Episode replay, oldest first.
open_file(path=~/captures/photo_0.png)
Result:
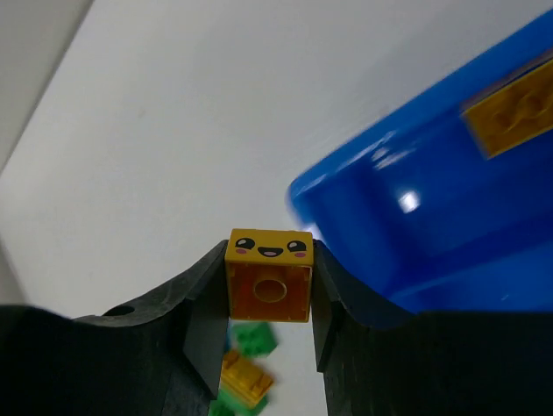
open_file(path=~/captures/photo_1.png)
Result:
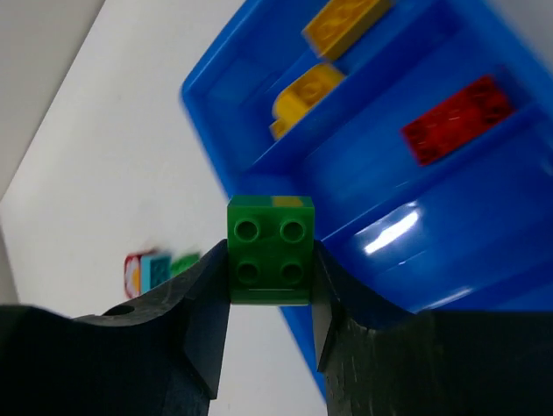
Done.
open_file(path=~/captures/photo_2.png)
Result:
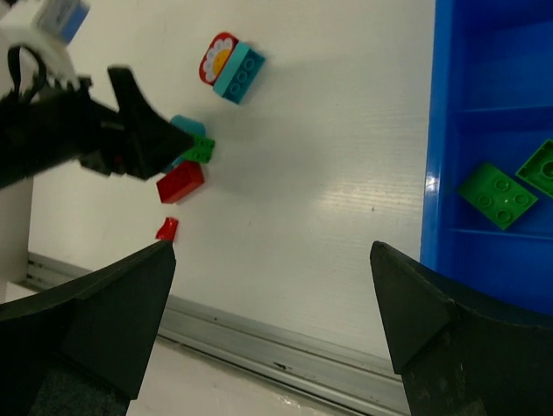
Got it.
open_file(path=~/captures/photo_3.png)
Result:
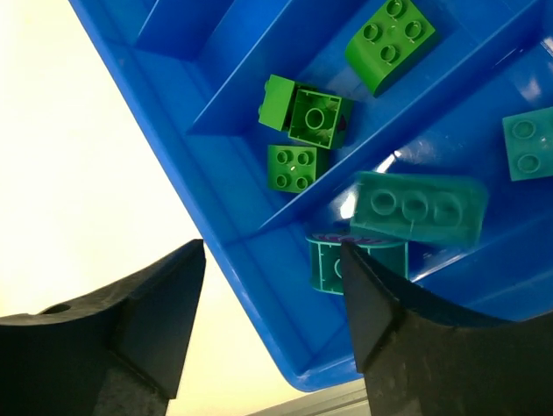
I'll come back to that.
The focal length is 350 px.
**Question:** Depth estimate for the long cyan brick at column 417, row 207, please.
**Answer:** 17.5 cm.

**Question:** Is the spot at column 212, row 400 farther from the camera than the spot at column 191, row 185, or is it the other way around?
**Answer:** The spot at column 212, row 400.

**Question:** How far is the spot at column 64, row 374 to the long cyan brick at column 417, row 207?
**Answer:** 16.2 cm.

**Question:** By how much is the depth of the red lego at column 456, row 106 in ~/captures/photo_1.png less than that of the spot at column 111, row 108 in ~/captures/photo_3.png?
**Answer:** 15.9 cm.

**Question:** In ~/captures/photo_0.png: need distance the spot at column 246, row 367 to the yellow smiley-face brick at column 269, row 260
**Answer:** 28.8 cm.

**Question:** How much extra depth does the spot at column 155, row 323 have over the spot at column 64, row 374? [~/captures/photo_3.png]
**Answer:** 3.6 cm.

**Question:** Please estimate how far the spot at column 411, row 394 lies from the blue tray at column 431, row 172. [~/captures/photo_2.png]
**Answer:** 15.2 cm.

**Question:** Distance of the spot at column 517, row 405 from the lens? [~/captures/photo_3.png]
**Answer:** 4.2 cm.

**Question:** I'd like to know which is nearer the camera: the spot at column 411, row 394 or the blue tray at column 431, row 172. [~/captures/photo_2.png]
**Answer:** The spot at column 411, row 394.

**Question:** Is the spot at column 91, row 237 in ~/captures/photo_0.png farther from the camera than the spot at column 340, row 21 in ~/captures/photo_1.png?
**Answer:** Yep.

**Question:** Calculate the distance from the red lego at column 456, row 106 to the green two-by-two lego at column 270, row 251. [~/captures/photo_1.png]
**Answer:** 17.0 cm.

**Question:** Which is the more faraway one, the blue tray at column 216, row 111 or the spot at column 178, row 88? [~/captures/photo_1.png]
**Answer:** The spot at column 178, row 88.

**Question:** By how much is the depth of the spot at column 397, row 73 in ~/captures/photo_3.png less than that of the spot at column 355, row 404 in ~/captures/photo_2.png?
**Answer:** 13.7 cm.

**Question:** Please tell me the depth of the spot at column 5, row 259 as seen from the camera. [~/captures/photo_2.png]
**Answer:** 71.8 cm.

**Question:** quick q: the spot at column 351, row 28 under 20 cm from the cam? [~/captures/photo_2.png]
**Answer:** Nope.

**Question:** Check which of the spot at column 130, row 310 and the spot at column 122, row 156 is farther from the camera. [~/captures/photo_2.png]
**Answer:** The spot at column 122, row 156.

